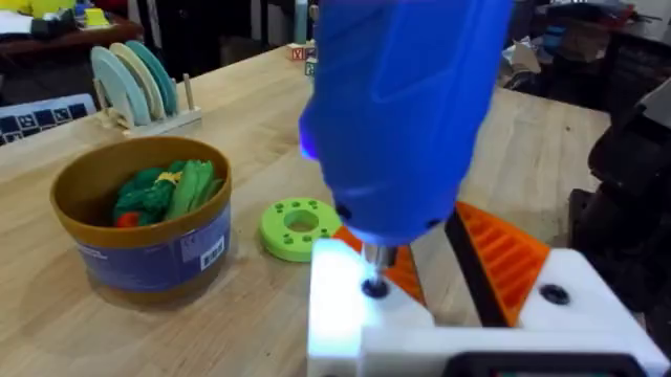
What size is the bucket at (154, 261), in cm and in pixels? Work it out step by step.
Actual span ~ 15.5 cm
Edge pixels: (141, 138), (141, 302)
Apparent span = 302 - 138 = 164 px
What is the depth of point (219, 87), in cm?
74.0
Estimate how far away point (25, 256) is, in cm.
36.7
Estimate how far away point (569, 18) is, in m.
1.72
